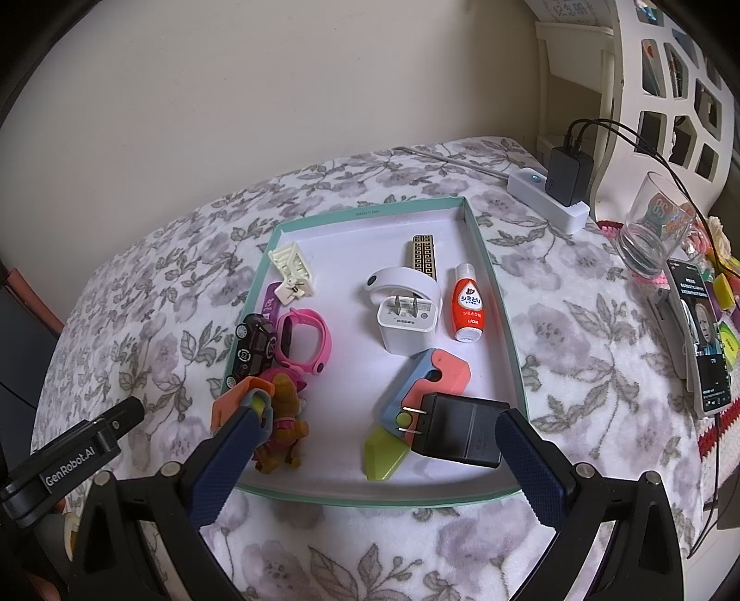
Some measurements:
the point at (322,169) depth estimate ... 18.3 inches
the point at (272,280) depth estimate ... 12.0 inches
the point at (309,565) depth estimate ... 5.8 inches
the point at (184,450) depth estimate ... 8.5 inches
